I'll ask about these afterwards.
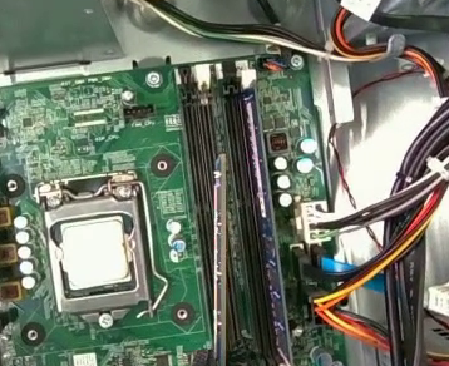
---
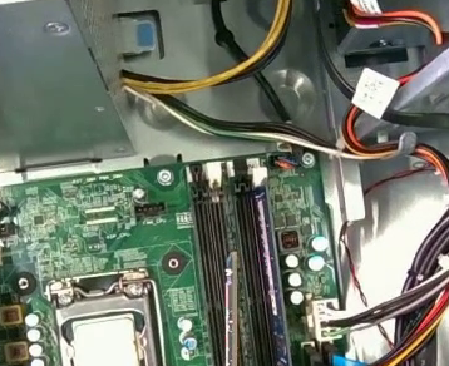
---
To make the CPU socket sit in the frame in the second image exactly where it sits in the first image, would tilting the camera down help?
yes

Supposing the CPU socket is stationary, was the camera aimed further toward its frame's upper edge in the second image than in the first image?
yes

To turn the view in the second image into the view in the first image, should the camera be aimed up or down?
down

